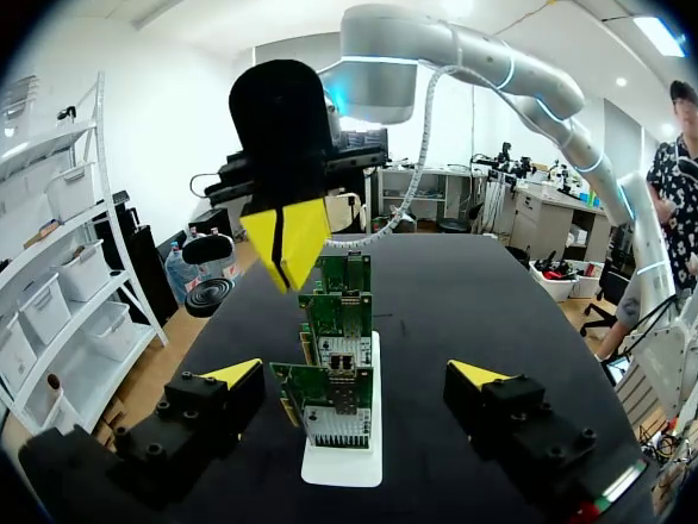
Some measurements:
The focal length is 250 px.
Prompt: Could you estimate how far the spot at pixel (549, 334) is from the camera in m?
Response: 0.318

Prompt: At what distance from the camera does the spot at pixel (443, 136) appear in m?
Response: 2.593

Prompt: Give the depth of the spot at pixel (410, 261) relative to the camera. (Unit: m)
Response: 0.578

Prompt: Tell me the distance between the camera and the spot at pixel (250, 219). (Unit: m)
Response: 0.116

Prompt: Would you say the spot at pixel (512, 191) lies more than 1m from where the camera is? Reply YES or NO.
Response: YES.

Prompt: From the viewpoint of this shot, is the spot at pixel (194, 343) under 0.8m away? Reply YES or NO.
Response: YES.

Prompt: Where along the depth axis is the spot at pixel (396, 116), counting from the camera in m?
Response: 0.265

